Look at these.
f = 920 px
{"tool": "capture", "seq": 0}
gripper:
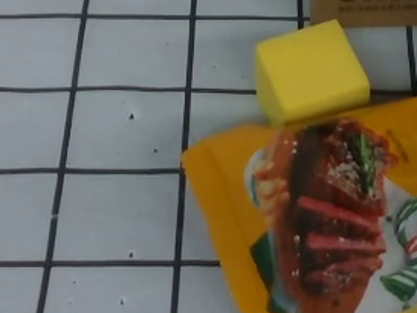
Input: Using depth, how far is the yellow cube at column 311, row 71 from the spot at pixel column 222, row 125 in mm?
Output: 52mm
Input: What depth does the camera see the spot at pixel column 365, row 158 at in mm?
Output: 320mm
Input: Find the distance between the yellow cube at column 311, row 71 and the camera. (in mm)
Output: 359mm
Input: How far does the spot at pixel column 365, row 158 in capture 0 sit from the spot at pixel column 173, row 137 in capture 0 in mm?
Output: 100mm
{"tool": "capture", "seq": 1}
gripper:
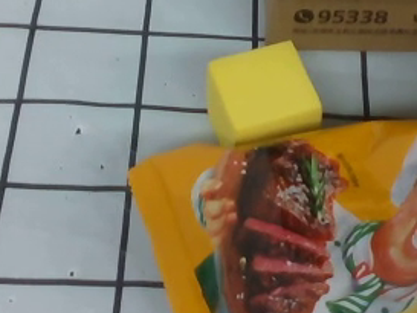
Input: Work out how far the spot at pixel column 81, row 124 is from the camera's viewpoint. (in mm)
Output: 392mm
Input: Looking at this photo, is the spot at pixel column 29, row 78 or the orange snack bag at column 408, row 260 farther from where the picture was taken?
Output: the spot at pixel column 29, row 78
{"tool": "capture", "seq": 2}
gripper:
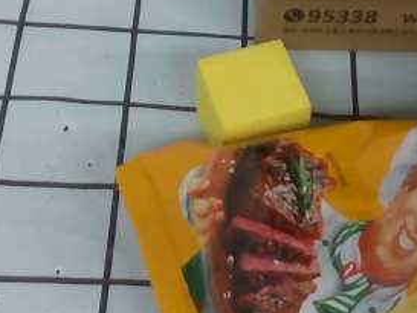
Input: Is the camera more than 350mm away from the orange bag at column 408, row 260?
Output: no
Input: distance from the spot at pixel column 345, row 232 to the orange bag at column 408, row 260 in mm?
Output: 25mm
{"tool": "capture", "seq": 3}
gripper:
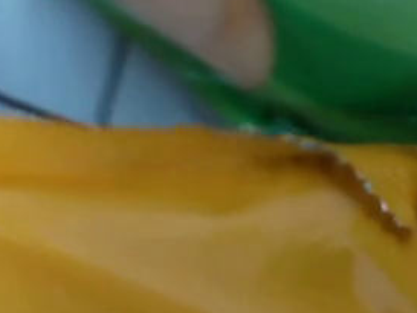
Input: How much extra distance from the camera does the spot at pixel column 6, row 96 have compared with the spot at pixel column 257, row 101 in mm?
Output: 60mm
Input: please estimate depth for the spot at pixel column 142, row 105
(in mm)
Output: 216mm
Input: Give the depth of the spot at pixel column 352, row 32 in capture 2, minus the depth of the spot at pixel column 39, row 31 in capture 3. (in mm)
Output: 173mm
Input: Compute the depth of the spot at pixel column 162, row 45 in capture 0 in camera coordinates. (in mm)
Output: 418mm
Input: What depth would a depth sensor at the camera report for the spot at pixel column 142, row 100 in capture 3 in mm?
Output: 216mm
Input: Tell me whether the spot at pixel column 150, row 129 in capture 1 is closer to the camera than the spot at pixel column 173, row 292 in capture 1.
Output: no
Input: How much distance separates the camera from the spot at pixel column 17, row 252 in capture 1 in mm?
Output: 358mm
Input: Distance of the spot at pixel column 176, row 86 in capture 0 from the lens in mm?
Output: 405mm
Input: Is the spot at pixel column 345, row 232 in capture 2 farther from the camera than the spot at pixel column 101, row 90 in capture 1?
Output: no
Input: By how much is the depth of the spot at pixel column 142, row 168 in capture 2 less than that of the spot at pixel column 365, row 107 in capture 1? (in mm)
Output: 54mm
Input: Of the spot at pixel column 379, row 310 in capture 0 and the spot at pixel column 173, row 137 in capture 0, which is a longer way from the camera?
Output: the spot at pixel column 173, row 137 in capture 0
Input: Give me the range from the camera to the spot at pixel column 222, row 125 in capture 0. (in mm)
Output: 392mm
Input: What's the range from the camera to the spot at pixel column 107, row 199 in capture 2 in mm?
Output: 370mm
